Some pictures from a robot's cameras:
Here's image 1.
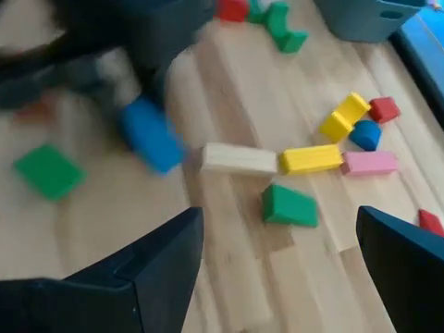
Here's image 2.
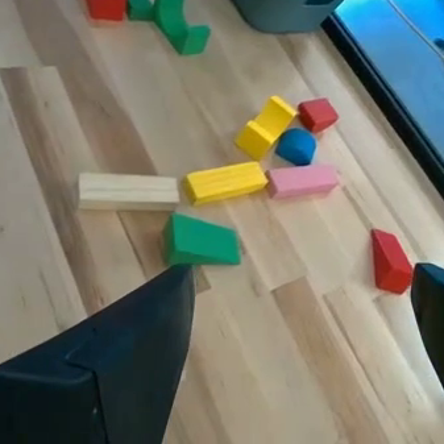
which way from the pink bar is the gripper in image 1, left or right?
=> left
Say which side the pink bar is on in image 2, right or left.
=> right
